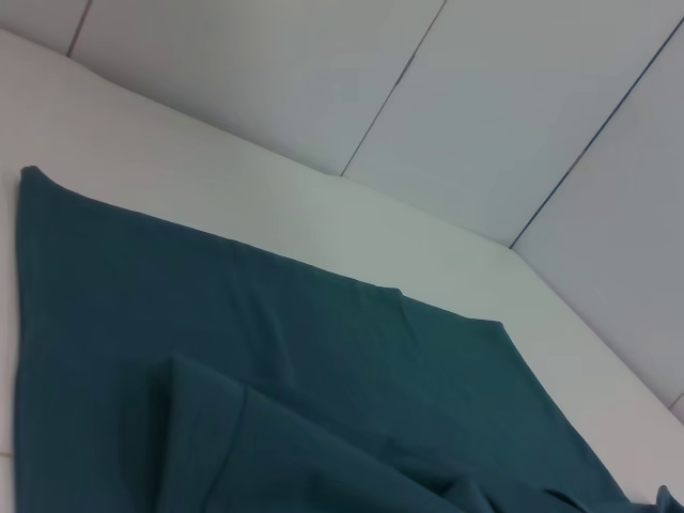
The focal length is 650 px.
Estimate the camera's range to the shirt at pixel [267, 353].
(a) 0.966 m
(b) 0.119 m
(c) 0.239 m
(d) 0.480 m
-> d
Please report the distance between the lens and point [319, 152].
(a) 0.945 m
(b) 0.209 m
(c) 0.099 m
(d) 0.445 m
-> a
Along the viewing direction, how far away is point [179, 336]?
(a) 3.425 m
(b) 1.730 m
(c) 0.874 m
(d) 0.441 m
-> d
